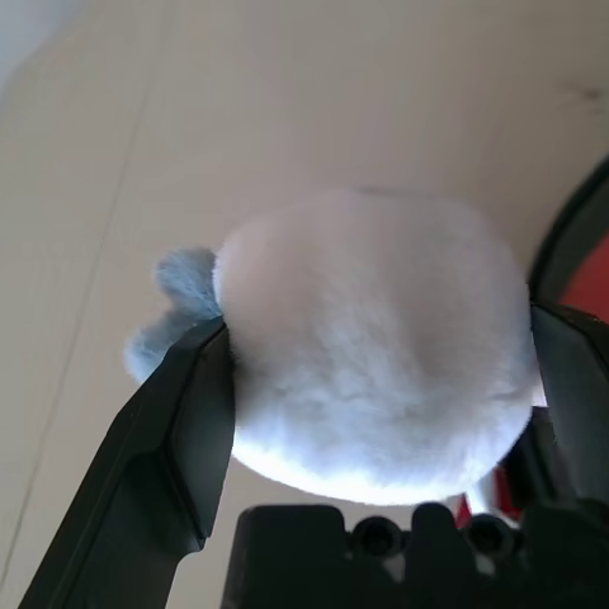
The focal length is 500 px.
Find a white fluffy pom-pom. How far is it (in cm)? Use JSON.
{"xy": [376, 344], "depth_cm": 11.0}
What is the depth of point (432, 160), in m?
0.219
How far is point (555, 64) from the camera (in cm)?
19.6
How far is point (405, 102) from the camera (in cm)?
24.0
